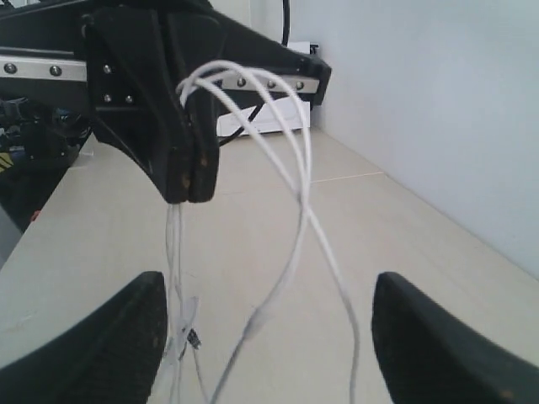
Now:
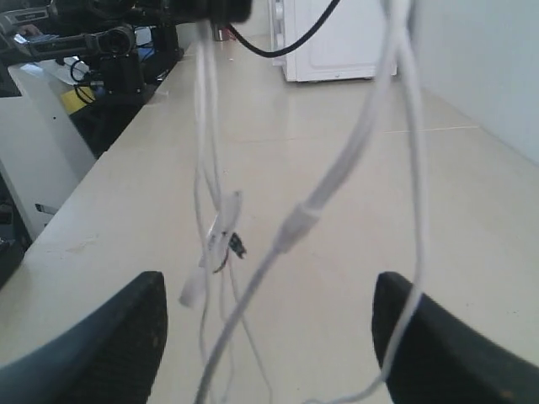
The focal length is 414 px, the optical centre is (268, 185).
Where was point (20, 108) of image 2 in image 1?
out of view
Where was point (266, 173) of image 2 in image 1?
[201, 231]
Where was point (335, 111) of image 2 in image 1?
[259, 165]
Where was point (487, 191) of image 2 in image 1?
[393, 232]
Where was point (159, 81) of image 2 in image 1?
[82, 139]
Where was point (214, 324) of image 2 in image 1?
[165, 387]
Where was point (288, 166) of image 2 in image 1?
[221, 222]
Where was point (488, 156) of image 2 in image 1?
[391, 200]
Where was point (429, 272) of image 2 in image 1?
[351, 310]
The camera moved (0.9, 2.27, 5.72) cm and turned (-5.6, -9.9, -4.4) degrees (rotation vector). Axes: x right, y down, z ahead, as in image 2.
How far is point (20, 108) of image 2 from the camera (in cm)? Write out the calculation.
In image 1: out of view, so can't triangulate
Depth ≈ 116.3 cm
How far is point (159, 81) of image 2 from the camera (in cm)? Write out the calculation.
In image 1: (82, 139)
Lens distortion: small
Corrected for the turn = (82, 139) rotated by (5.6, 9.9, 4.4) degrees = (166, 90)
Parallax in y = 90 - 81 = 9 px, too small to triangulate
Depth ≈ 131.9 cm
